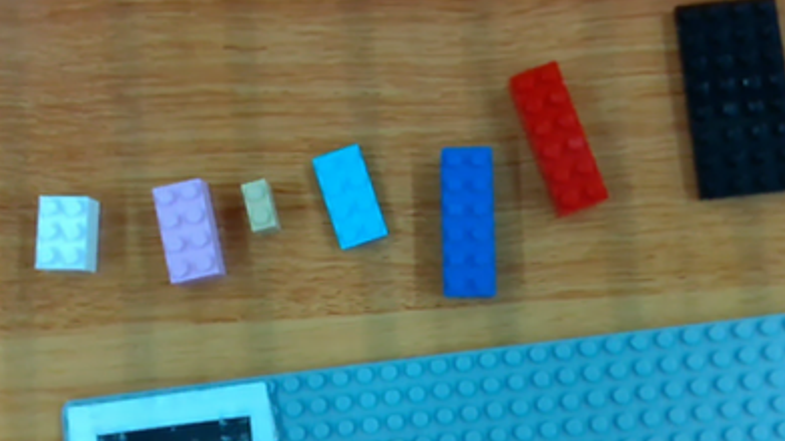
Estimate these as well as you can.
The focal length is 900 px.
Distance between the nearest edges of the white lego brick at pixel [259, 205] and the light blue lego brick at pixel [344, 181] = 1.5 centimeters
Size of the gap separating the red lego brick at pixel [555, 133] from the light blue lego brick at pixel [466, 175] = 1.2 centimeters
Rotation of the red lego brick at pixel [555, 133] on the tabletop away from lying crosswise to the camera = 70°
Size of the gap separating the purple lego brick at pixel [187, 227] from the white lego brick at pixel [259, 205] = 1.0 centimeters
